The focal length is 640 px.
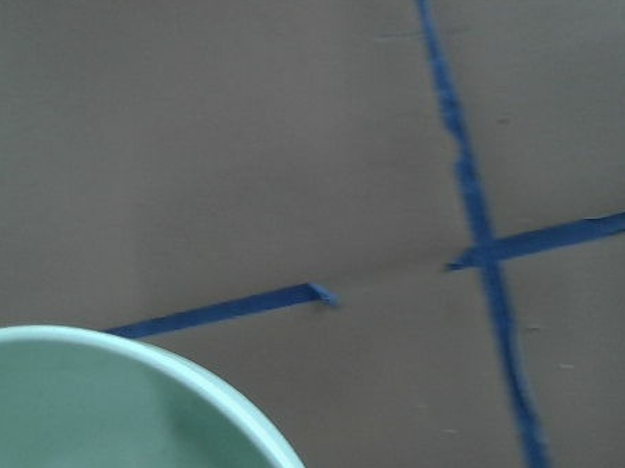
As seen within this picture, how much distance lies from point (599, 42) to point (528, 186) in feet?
0.22

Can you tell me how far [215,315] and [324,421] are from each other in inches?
3.14

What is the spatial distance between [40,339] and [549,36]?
0.25 metres

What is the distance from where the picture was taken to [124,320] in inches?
14.01

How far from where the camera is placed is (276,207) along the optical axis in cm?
33.0

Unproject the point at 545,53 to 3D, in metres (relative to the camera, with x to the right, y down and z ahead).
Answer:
(0.103, -0.080, 0.292)

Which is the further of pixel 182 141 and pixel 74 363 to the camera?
pixel 182 141

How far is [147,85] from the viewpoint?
371 mm

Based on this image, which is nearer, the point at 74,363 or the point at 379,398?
the point at 74,363

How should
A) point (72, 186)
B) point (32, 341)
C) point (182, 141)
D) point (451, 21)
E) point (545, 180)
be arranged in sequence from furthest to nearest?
1. point (72, 186)
2. point (182, 141)
3. point (451, 21)
4. point (545, 180)
5. point (32, 341)

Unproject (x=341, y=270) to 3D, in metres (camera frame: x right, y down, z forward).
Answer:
(0.014, 0.018, 0.313)

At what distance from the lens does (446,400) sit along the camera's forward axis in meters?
0.29

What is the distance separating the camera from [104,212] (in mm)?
371

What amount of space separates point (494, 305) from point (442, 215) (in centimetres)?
4.7

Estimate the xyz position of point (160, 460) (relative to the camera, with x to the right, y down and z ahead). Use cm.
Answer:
(-4.5, 6.7, 18.5)

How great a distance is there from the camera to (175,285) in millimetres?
346

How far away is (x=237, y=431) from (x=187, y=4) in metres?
0.27

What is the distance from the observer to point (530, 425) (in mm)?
272

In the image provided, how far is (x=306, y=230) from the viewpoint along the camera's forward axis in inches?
12.68

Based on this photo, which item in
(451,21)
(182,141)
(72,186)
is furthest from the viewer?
(72,186)

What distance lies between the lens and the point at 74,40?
39.7cm

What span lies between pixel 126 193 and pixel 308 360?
14.6 centimetres

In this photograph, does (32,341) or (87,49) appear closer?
(32,341)
